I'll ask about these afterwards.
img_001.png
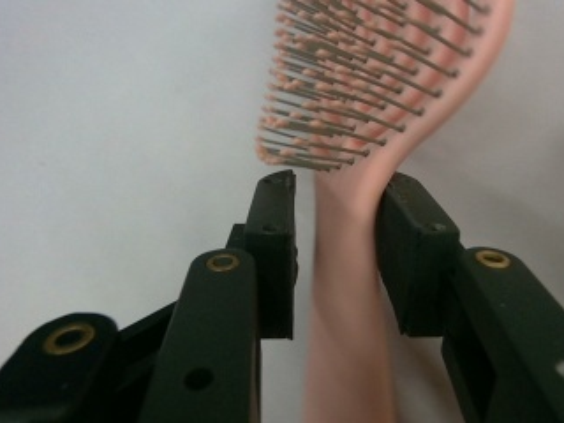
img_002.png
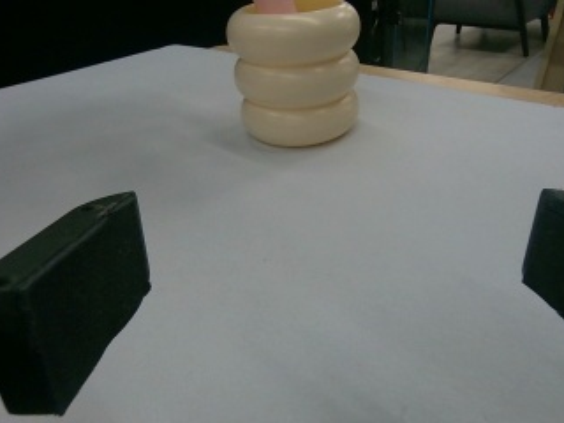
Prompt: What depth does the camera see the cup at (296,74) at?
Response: about 27.9 cm

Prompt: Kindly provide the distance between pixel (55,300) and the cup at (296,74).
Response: about 24.8 cm

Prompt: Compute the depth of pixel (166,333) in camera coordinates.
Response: about 17.7 cm

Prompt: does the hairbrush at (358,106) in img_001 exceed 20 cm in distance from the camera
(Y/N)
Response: N

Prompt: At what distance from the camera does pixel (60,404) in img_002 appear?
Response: about 6.5 cm

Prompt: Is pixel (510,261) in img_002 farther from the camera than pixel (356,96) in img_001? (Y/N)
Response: Y

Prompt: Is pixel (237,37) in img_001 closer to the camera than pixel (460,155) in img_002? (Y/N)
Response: Y

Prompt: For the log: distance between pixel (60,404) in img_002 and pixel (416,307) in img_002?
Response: about 14.5 cm

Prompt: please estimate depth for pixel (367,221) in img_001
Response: about 9.3 cm

